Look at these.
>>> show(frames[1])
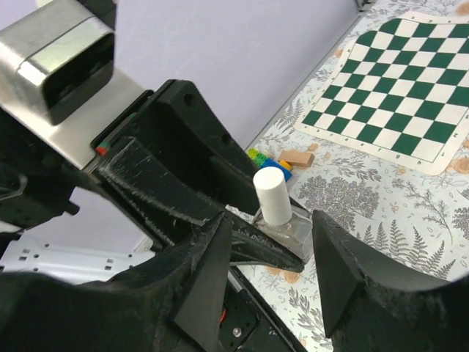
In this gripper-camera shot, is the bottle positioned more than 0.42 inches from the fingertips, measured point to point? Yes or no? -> Yes
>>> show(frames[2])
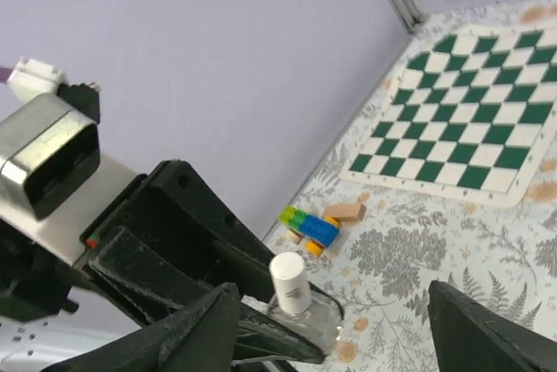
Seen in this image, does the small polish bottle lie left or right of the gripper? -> left
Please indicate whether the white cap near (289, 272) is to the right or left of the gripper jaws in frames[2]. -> left
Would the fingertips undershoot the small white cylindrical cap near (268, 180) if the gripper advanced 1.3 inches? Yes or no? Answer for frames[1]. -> No
